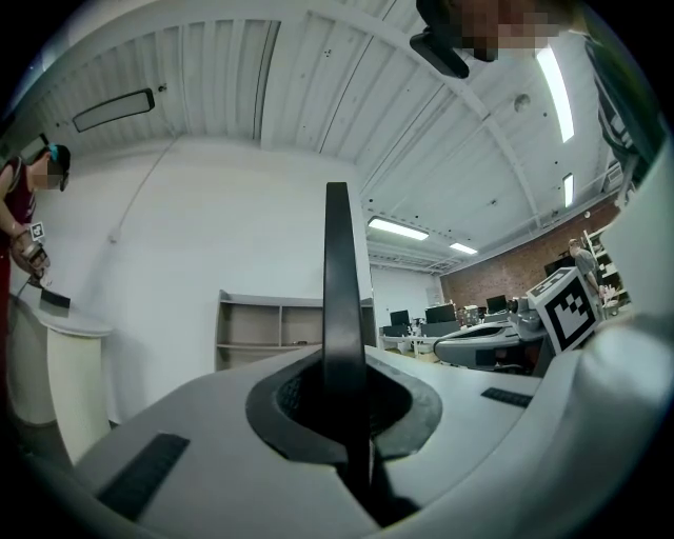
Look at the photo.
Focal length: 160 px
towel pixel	Not in this picture
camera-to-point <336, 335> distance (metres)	0.073
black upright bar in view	Yep
